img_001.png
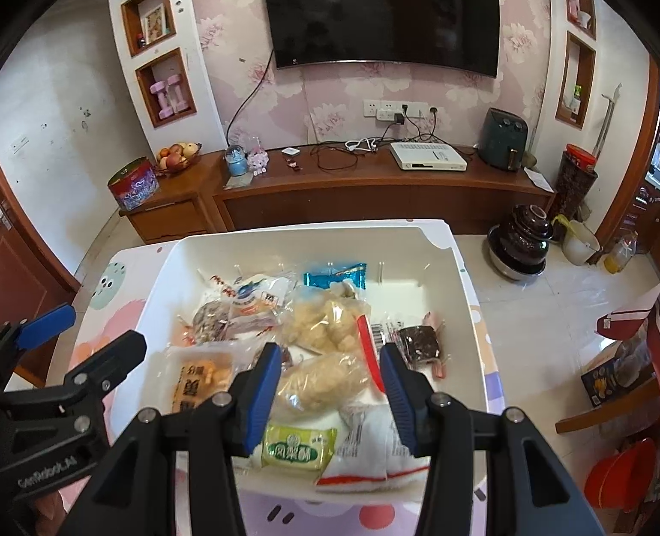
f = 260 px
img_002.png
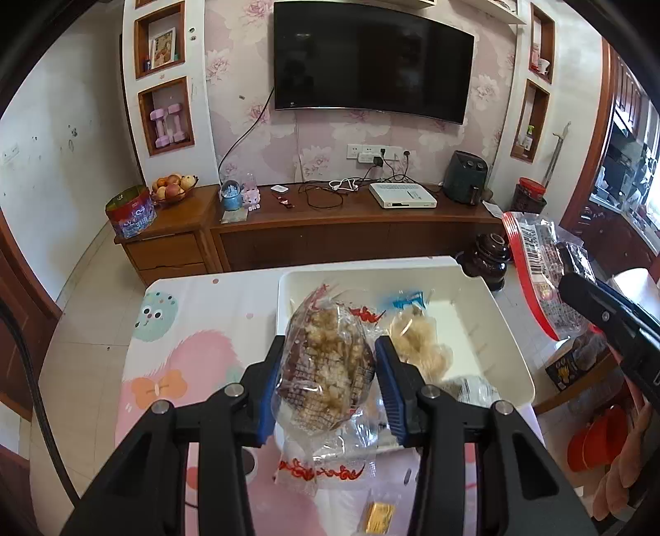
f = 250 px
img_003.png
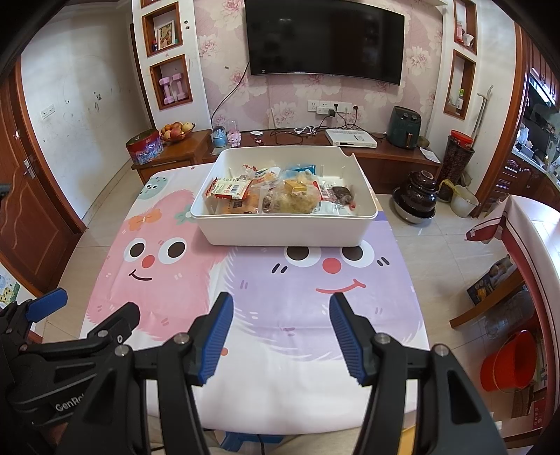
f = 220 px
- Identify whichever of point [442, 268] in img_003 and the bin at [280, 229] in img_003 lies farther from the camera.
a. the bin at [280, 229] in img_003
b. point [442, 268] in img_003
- b
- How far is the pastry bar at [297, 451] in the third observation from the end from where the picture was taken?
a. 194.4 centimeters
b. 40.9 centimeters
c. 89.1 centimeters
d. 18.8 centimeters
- d
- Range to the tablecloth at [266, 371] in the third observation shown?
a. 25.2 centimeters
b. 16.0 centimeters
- a
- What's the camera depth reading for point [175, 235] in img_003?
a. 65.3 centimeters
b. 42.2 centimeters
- b
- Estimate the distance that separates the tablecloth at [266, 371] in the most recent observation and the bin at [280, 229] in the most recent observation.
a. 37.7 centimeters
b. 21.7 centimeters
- b
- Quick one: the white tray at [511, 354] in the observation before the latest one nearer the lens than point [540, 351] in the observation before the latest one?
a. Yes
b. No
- a
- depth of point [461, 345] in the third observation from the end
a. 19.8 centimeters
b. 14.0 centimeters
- a
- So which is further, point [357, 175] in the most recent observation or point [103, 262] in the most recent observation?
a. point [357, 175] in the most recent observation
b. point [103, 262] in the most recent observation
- b
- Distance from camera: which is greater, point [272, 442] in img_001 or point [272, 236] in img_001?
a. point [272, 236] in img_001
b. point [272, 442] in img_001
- a
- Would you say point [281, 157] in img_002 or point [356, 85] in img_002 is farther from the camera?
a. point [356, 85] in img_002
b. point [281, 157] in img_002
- b
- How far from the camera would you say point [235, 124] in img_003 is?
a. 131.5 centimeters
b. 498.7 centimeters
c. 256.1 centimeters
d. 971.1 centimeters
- a
